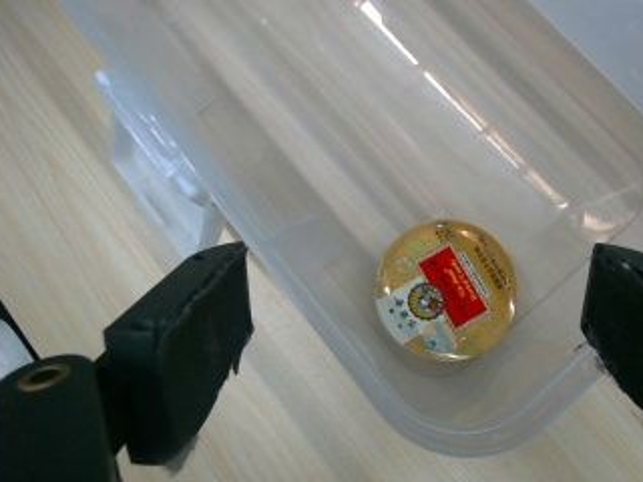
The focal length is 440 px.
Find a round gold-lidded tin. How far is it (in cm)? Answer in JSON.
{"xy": [447, 276], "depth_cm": 21.2}
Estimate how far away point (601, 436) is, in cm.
22.5
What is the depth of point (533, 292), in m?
0.238
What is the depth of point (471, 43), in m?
0.262
